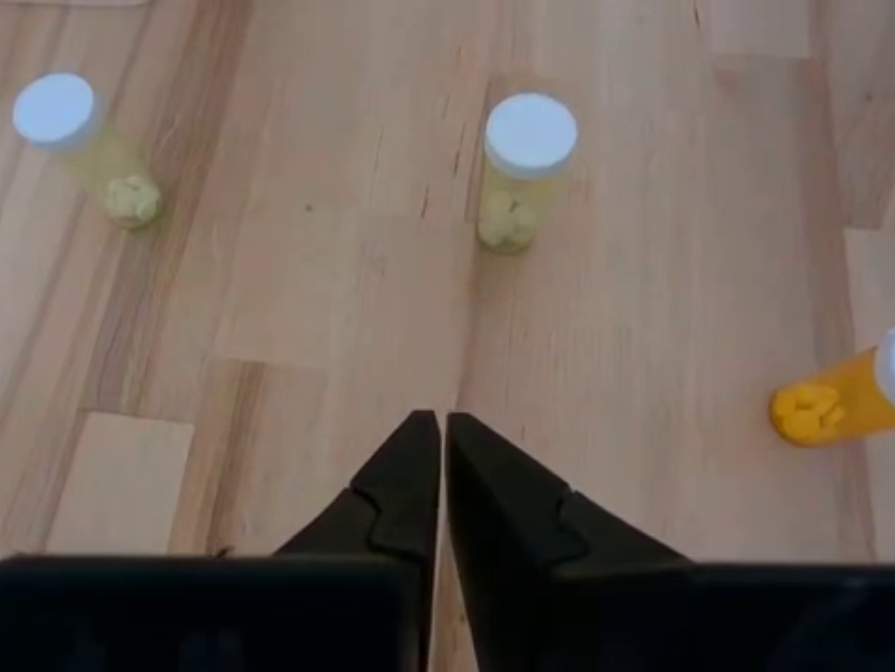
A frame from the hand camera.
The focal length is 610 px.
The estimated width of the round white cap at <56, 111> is 2.6 cm.
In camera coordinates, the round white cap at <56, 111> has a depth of 18.9 cm.
